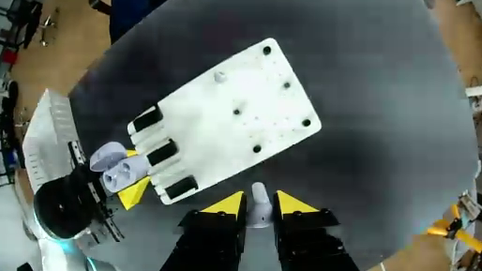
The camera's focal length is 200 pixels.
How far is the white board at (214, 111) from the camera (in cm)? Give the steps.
Actual size ≈ 15.9 cm
Opposite edges: (197, 78), (245, 169)
Size in the image = sqrt((245 - 197)^2 + (169 - 78)^2) = 103 px
Distance from the camera = focal length * actual size / size in the image = 200 * 15.9 / 103 = 30.9 cm
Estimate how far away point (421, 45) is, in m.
0.284
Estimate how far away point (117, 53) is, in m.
0.305
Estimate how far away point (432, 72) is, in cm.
28.4
